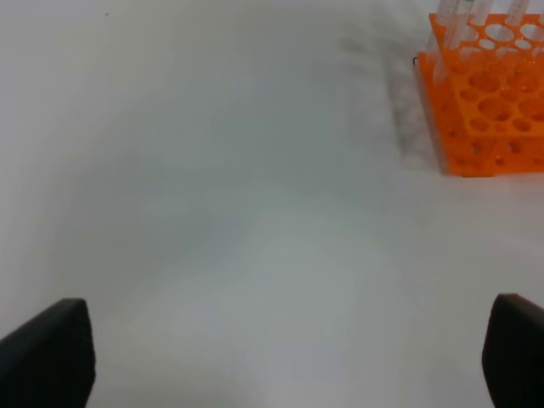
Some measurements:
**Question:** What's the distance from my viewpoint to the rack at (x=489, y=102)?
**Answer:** About 40.5 centimeters

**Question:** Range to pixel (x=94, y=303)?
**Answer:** About 34.5 centimeters

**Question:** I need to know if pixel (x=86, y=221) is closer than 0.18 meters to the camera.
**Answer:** Nope

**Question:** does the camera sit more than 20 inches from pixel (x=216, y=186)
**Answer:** Nope

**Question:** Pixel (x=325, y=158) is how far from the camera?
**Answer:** About 43.3 centimeters

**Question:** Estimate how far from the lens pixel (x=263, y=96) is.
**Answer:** About 47.6 centimeters

